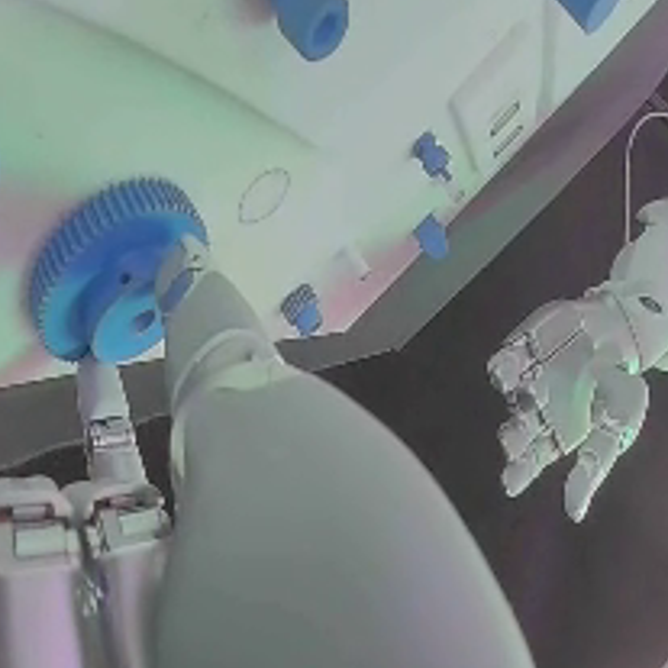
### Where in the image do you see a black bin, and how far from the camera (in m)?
This photo doesn't show any black bin.

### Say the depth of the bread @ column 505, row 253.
No bread in view, so I can't say.

